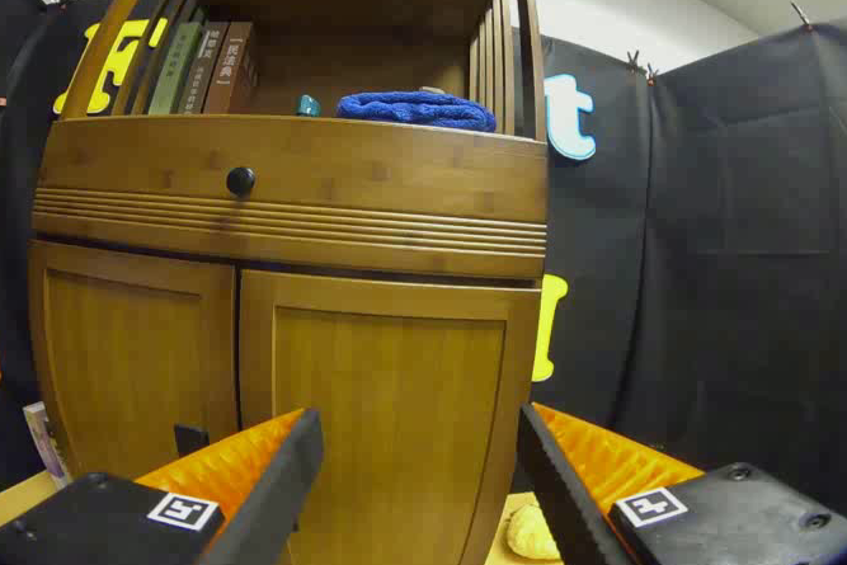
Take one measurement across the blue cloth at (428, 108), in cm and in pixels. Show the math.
True span ≈ 17.9 cm
Opposite edges: (340, 100), (493, 115)
Apparent span = √((493 − 340)² + (115 − 100)²) = 154 px
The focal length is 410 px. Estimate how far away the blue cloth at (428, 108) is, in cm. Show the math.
Distance from the camera = focal length × true span / apparent span = 410 × 17.9 / 154 = 47.7 cm
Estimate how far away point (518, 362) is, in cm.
34.8
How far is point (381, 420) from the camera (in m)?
0.336
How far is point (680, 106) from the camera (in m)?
1.007
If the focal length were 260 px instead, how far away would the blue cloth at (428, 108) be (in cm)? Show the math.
Distance from the camera = focal length × true span / apparent span = 260 × 17.9 / 154 = 30.2 cm
